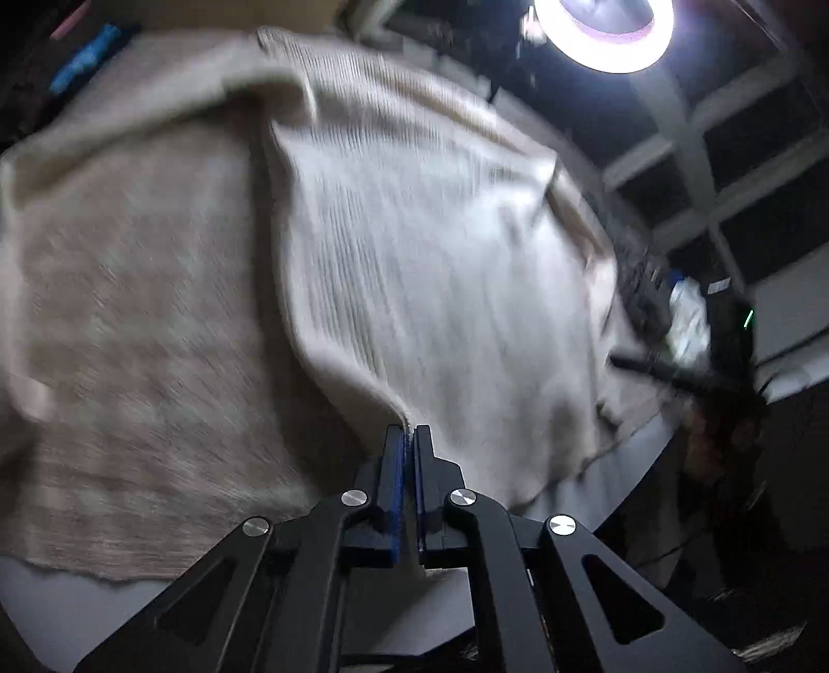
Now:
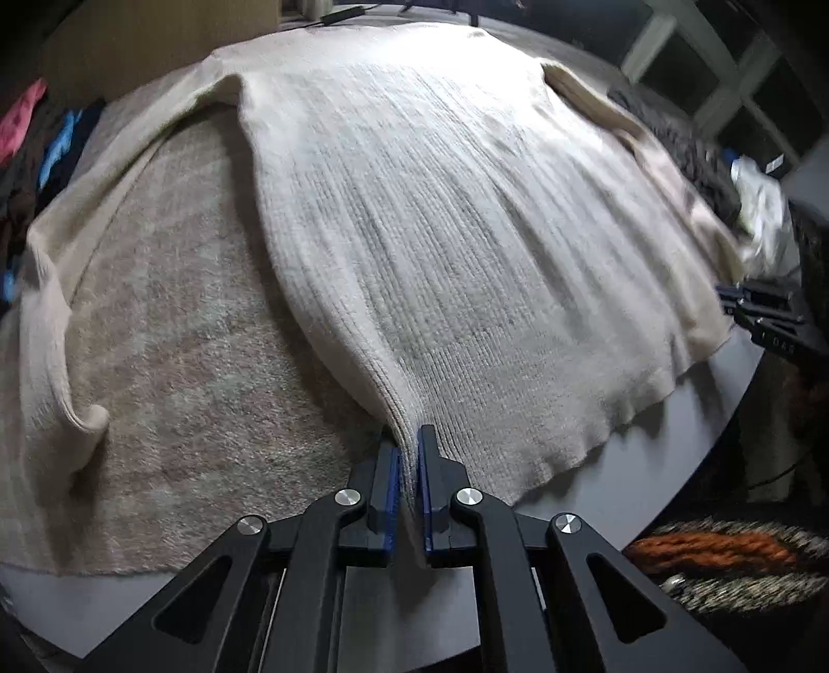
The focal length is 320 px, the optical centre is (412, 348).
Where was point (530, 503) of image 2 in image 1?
hidden
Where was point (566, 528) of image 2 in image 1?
on the gripper
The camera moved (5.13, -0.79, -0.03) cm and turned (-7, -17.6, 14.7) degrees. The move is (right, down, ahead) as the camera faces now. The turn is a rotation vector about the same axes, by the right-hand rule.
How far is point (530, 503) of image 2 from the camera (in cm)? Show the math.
In image 1: hidden, so can't triangulate
Estimated depth ≈ 13.1 cm
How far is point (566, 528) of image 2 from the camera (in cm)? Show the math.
In image 1: it moves with the camera, so can't triangulate
Estimated depth ≈ 6.2 cm
